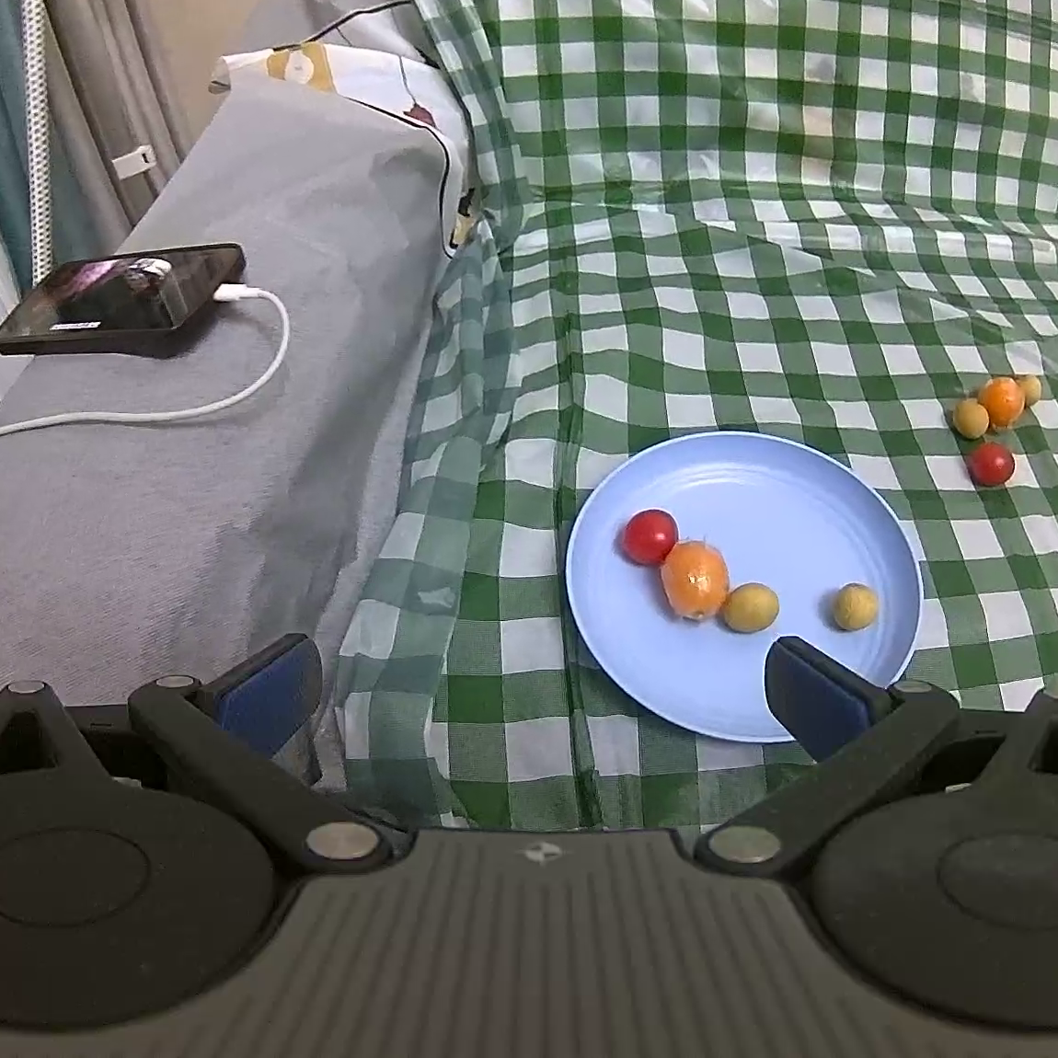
Operator: Reading the image line by line, starting at the top like a page of text, which of the red tomato @ (x=650, y=532) or the black phone comes earlier?
A) the black phone B) the red tomato
Robot: A
Operator: With a dark bar growing down from the image's top, would the orange fruit @ (x=696, y=578) stay uncovered longer than the black phone?
A) no B) yes
Robot: B
Operator: If the arm was aimed at the black phone but stopped at the red tomato @ (x=650, y=532), on which side of its target did it miss, right or left?
A) right B) left
Robot: A
Operator: If the robot turned its wrist camera as little as possible so that the black phone just slipped out of view, would it turn left or right?
A) right B) left
Robot: A
Operator: If the green-checked cloth @ (x=824, y=146) gets towed away from the middle of the image, which side goes first, left or right?
A) right B) left
Robot: A
